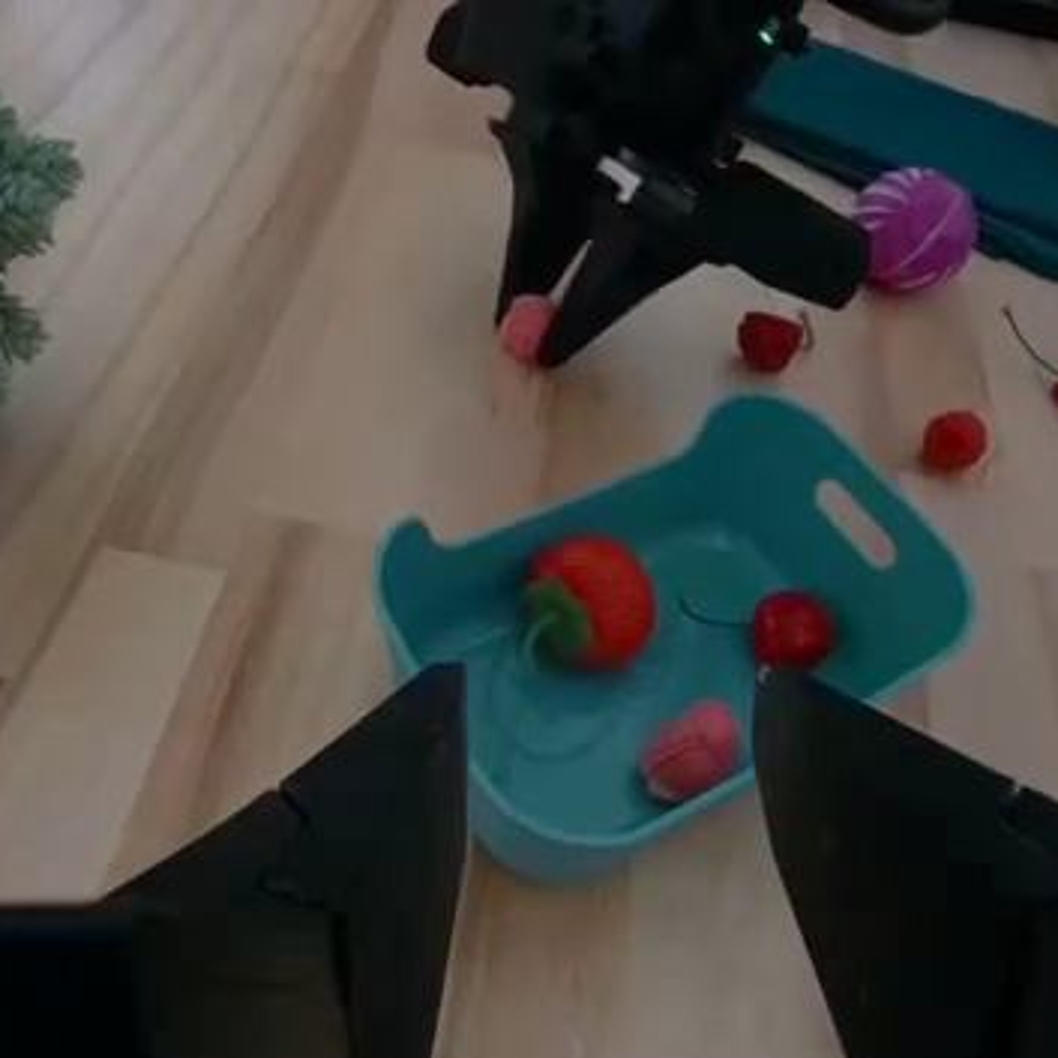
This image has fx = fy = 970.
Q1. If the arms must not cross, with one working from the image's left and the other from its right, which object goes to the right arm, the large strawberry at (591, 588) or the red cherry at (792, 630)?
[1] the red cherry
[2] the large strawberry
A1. 1

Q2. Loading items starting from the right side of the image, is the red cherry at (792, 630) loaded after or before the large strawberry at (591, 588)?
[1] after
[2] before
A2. 2

